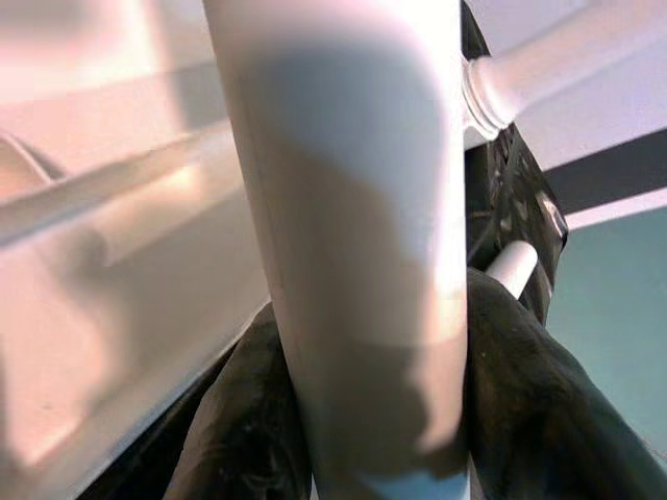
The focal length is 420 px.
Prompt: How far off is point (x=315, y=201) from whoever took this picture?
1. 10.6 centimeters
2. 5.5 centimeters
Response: 2

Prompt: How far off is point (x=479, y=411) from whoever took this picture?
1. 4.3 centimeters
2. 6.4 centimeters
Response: 2

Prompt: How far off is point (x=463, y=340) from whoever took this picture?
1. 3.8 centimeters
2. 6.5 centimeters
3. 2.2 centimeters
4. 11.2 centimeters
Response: 2

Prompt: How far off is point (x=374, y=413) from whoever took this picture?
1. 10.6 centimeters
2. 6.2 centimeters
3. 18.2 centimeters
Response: 2

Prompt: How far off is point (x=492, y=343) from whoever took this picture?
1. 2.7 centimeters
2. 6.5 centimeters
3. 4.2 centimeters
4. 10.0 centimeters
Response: 2

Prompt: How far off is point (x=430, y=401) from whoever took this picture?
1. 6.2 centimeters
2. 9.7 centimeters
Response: 1

